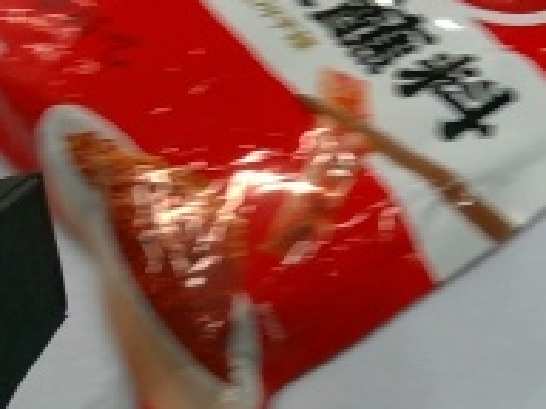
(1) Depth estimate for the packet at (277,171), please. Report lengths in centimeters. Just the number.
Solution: 13.4
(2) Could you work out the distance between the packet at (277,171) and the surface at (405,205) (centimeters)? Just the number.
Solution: 2.9
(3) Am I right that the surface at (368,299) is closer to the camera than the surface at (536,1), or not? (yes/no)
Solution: yes
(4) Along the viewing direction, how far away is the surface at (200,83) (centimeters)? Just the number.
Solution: 14.5
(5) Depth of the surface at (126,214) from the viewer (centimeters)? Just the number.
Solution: 12.8
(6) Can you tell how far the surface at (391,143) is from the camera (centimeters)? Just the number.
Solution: 14.0
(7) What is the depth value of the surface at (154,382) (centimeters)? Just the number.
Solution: 12.5
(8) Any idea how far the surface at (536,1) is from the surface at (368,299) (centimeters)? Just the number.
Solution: 9.6
